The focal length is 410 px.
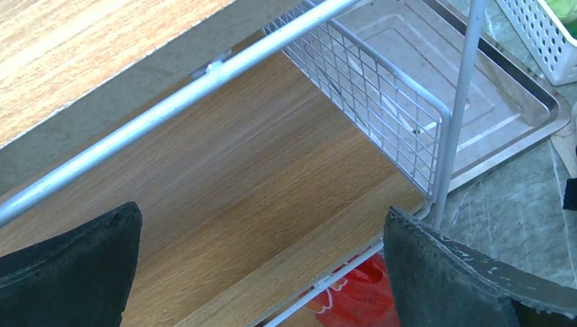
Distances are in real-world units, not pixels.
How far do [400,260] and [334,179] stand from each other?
0.368 feet

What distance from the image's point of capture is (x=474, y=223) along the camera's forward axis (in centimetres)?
45.7

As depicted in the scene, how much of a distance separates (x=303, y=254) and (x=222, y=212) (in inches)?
2.22

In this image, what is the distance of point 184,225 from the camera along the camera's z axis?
0.24m

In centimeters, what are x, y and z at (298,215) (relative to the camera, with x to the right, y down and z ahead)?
(0.6, 2.9, 23.1)

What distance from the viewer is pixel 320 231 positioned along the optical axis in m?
0.22

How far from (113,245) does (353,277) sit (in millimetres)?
254

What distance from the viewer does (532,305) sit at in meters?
0.06

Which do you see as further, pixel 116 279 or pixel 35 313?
pixel 116 279

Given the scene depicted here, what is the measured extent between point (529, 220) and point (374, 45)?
313 mm

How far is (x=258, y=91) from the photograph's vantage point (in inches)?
11.20

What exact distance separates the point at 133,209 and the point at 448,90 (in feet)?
1.62

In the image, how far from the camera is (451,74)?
1.816ft

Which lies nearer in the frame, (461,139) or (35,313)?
(35,313)

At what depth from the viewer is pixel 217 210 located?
0.24 metres

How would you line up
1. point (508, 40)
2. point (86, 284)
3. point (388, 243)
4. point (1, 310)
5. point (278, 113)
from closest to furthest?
point (1, 310) < point (86, 284) < point (388, 243) < point (278, 113) < point (508, 40)

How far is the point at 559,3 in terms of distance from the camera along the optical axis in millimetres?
501

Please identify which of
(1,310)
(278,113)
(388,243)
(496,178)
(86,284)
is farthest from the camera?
(496,178)

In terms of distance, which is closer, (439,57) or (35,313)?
(35,313)

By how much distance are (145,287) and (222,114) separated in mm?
122

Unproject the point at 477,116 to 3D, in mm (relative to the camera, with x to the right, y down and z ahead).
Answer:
(237, -60, 518)

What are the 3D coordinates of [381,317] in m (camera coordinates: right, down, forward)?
(0.084, 0.140, 0.374)

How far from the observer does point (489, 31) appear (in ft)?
1.90
